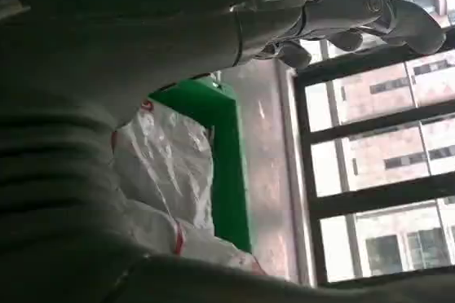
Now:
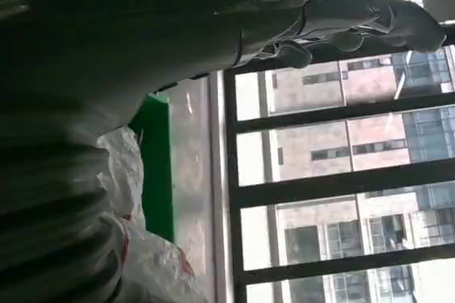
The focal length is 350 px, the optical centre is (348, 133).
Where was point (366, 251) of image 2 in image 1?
[452, 260]
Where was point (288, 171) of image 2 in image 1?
[364, 181]
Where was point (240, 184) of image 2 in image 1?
[318, 195]
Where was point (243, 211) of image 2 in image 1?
[323, 222]
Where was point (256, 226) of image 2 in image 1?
[337, 239]
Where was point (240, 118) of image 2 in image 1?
[312, 130]
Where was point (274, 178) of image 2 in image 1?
[350, 188]
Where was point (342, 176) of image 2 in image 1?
[419, 181]
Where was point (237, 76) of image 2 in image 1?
[307, 90]
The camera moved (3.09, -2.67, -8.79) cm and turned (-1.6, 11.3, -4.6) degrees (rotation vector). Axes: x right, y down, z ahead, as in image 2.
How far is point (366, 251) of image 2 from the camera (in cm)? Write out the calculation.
Same point in image 1: (452, 260)
Lens distortion: small
Without the rotation = (452, 260) rotated by (1.6, -11.3, 4.6) degrees = (370, 250)
Disparity in x = 370 − 366 = 4 px, too small to triangulate
Depth by eye ≈ 238.7 cm
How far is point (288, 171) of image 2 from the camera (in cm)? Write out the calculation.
Same point in image 1: (364, 181)
Lens distortion: small
Without the rotation = (364, 181) rotated by (1.6, -11.3, 4.6) degrees = (291, 170)
Disparity in x = 291 − 288 = 3 px, too small to triangulate
Depth by eye ≈ 259.7 cm
